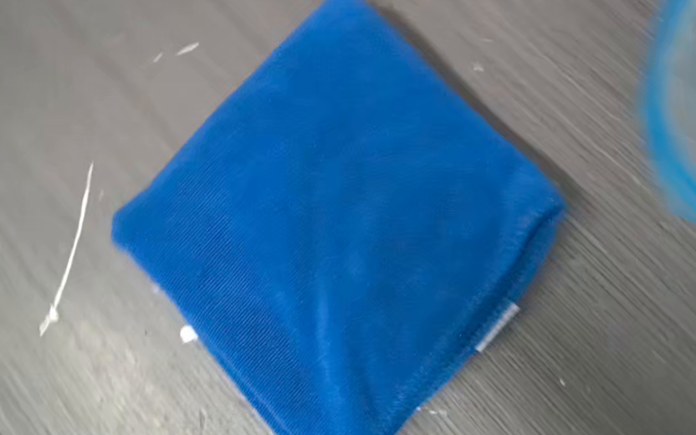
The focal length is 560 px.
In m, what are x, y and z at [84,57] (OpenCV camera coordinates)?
(-0.143, -0.083, 0.316)

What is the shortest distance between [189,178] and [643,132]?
0.722 ft

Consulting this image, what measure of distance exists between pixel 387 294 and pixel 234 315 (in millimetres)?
66

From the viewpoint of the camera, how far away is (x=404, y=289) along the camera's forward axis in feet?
0.792

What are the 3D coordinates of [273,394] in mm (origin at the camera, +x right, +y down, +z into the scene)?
(-30, 68, 241)

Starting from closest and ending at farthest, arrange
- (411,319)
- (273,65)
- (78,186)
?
(411,319)
(273,65)
(78,186)

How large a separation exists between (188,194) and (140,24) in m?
0.114

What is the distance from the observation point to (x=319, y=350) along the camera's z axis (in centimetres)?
24.2

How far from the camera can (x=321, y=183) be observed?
10.03 inches

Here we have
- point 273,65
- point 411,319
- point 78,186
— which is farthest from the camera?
point 78,186

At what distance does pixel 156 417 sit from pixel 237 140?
12.6cm

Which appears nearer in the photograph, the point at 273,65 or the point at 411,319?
the point at 411,319

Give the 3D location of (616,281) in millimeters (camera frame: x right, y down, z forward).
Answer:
(126, 28, 257)

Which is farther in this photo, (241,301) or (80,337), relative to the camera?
(80,337)

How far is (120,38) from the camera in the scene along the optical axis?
0.315m

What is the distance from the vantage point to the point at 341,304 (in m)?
0.244

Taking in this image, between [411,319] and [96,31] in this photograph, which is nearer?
[411,319]

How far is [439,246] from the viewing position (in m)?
0.243

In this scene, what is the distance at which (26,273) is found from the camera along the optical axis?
29.6 cm

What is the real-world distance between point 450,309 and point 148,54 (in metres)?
0.206

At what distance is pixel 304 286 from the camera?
24.7cm

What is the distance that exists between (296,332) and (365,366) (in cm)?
3.2

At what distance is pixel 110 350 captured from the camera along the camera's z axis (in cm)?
28.3
